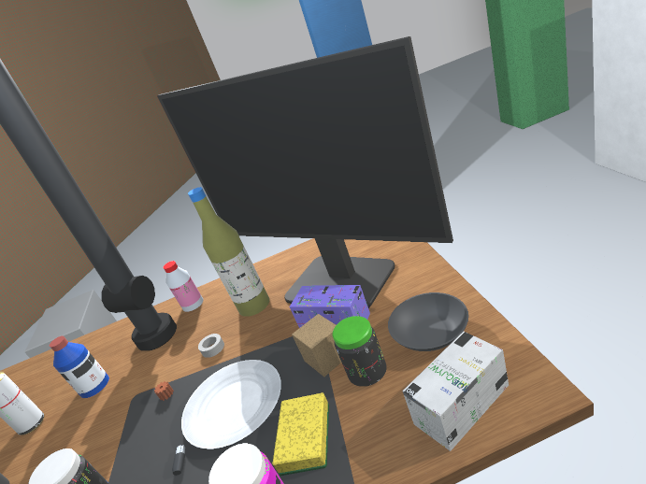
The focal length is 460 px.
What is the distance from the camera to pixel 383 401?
2.364 feet

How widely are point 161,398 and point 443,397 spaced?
0.560m

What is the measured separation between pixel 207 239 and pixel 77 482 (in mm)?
468

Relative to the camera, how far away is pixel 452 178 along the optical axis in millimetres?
2810

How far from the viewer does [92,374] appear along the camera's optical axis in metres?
0.963

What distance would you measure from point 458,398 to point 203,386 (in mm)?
486

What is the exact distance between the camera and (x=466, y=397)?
0.605 metres

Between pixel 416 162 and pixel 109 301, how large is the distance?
0.701 metres

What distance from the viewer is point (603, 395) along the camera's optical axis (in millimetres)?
1348

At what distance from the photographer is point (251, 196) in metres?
0.996

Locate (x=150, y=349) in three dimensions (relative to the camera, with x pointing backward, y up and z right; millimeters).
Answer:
(-1038, -240, -384)

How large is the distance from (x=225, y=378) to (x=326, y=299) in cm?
24.1

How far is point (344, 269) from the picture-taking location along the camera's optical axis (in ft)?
3.285

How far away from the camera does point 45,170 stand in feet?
2.815

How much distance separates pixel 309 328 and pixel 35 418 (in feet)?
1.966

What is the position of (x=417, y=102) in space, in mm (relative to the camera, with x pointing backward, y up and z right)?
(-681, 208, 141)

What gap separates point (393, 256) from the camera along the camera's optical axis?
1.046 metres

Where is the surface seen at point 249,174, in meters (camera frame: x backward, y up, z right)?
(-0.958, 0.140, -0.152)
